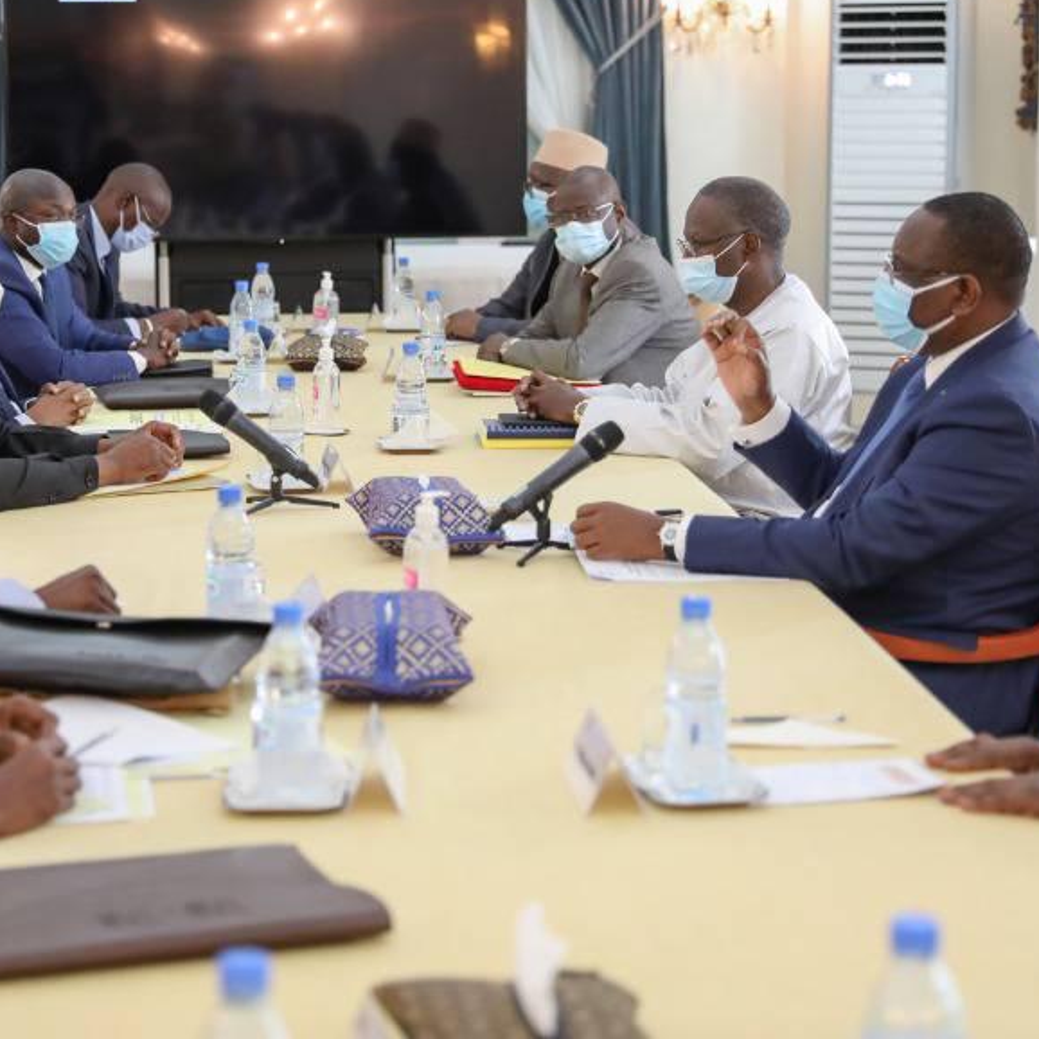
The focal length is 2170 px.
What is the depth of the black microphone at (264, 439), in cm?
380.4
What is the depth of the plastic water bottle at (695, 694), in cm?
233.0
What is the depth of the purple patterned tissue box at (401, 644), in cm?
267.6
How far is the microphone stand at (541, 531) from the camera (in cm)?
355.3
